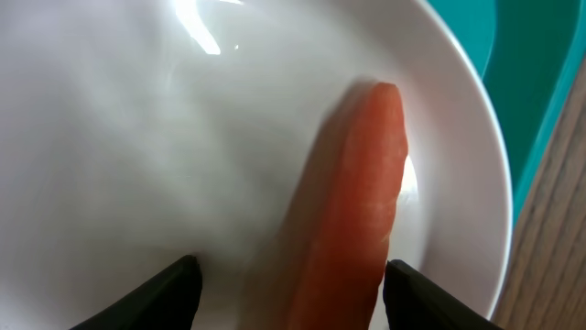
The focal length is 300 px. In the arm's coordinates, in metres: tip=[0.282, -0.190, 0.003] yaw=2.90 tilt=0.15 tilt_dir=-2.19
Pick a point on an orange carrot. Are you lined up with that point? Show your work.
Orange carrot: at (336, 291)
Where the gripper would land: (290, 267)
Offset right in the image ≈ 0.013 m
Offset up in the image ≈ 0.000 m
Image right, in the arm's axes = (cos(yaw), sin(yaw)) = (cos(2.90), sin(2.90)) = (-0.971, 0.239)
Image up, in the arm's axes = (-sin(yaw), cos(yaw)) = (-0.239, -0.971)
Move = offset right × image right + offset up × image up = 0.013 × (-0.971, 0.239) + 0.000 × (-0.239, -0.971) = (-0.013, 0.003) m
New position = tip + move = (0.282, -0.190) + (-0.013, 0.003) = (0.269, -0.187) m
Distance to move = √((-0.013)² + 0.003²) = 0.013 m
Lined up (within 0.02 m)? 0.013 < 0.02, so yes
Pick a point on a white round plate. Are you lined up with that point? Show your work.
White round plate: at (169, 95)
Where the gripper would land: (290, 267)
Offset right in the image ≈ -0.034 m
Offset up in the image ≈ 0.054 m
Image right, in the arm's axes = (cos(yaw), sin(yaw)) = (cos(2.90), sin(2.90)) = (-0.971, 0.239)
Image up, in the arm's axes = (-sin(yaw), cos(yaw)) = (-0.239, -0.971)
Move = offset right × image right + offset up × image up = -0.034 × (-0.971, 0.239) + 0.054 × (-0.239, -0.971) = (0.020, -0.061) m
New position = tip + move = (0.282, -0.190) + (0.020, -0.061) = (0.302, -0.251) m
Distance to move = √(0.020² + (-0.061)²) = 0.064 m
Lined up (within 0.02 m)? 0.064 ≥ 0.02, so no
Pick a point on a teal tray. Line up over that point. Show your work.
Teal tray: at (522, 36)
Where the gripper would land: (290, 267)
Offset right in the image ≈ 0.064 m
Offset up in the image ≈ 0.071 m
Image right, in the arm's axes = (cos(yaw), sin(yaw)) = (cos(2.90), sin(2.90)) = (-0.971, 0.239)
Image up, in the arm's axes = (-sin(yaw), cos(yaw)) = (-0.239, -0.971)
Move = offset right × image right + offset up × image up = 0.064 × (-0.971, 0.239) + 0.071 × (-0.239, -0.971) = (-0.079, -0.054) m
New position = tip + move = (0.282, -0.190) + (-0.079, -0.054) = (0.203, -0.244) m
Distance to move = √((-0.079)² + (-0.054)²) = 0.096 m
Lined up to begin with (within 0.02 m)? 0.096 ≥ 0.02, so no
